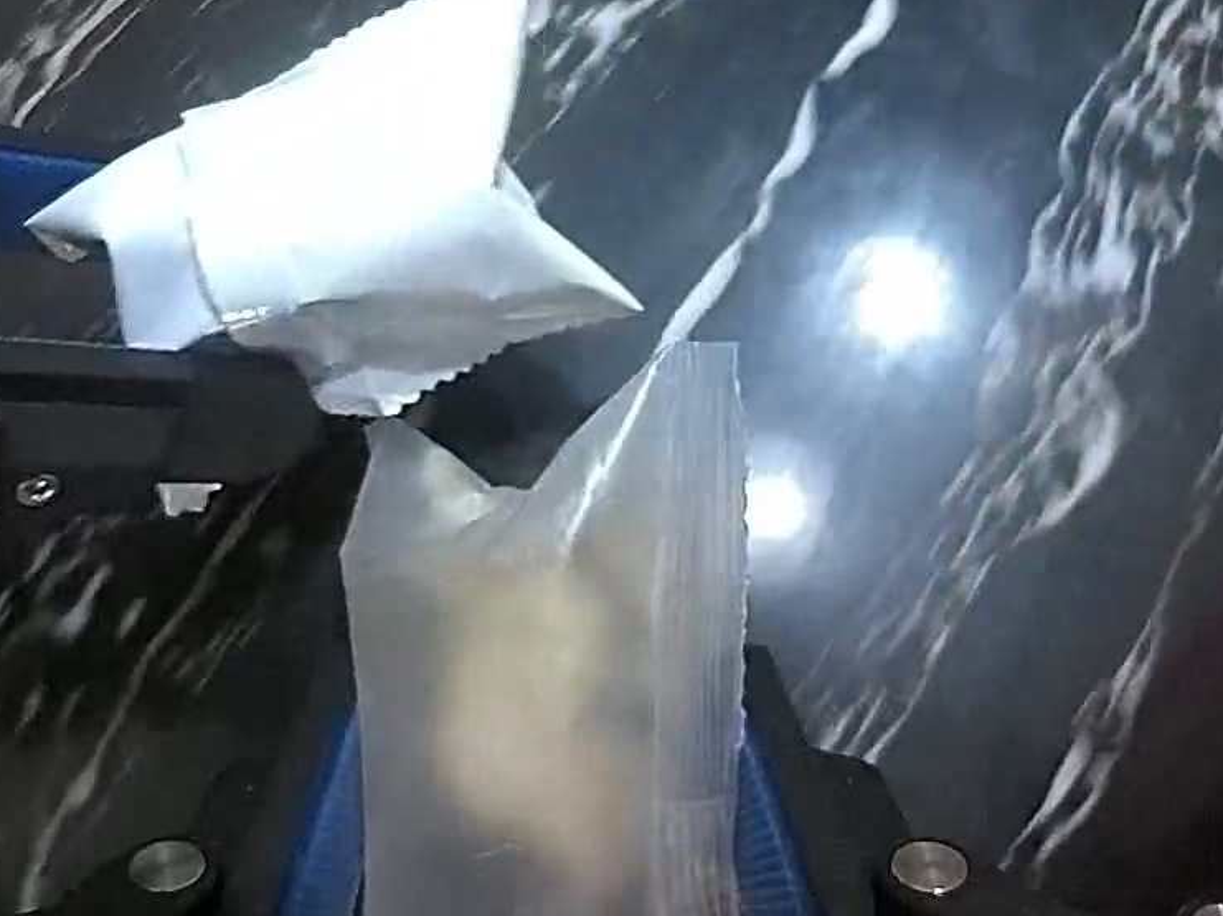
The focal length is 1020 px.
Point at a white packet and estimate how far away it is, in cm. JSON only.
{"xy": [335, 213], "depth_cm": 11.6}
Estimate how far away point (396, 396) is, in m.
0.138
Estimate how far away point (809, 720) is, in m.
0.149
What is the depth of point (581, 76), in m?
0.183
